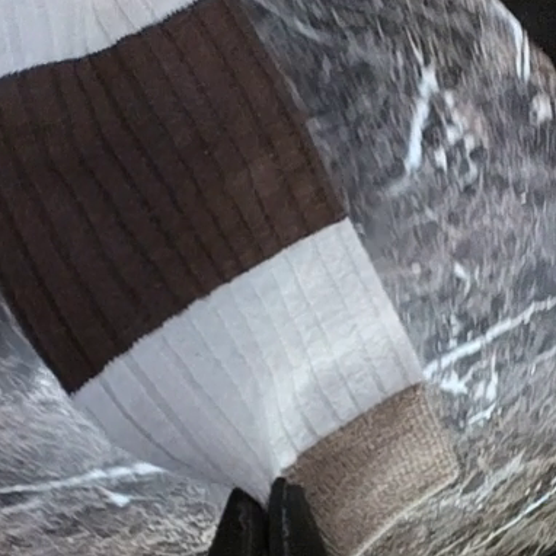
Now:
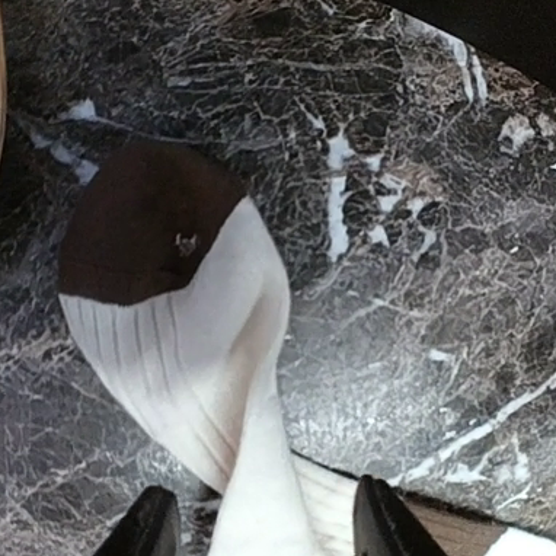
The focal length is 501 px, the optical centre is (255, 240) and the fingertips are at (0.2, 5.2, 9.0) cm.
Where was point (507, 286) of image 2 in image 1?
[513, 227]
